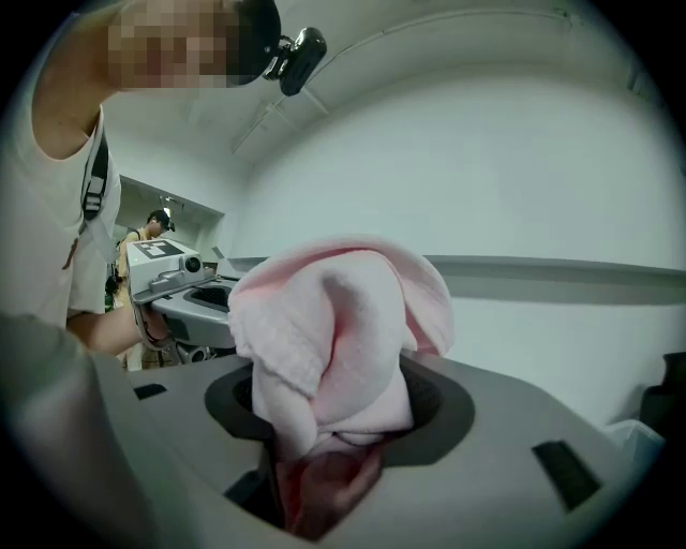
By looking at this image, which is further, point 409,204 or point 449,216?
point 409,204

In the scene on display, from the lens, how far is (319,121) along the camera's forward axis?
4.576 feet

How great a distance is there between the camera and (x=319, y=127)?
1455 millimetres

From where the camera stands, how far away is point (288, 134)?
62.09 inches

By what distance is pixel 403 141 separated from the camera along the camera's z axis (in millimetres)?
782

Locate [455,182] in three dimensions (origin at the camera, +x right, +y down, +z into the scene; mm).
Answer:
(508, -390, 579)

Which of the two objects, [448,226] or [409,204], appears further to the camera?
[409,204]

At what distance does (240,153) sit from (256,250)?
1.652m

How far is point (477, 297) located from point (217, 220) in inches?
118.68

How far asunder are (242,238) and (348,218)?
168.2 centimetres

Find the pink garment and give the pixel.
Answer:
(331, 321)

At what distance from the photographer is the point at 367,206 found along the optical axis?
846mm

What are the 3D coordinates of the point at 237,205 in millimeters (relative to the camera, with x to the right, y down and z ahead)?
(-1567, -993, 2123)

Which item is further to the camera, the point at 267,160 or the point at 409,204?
the point at 267,160

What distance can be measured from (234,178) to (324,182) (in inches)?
75.97

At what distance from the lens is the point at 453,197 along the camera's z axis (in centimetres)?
57.4

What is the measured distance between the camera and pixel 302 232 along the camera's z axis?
1.143m

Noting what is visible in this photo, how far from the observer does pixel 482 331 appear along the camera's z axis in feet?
1.731
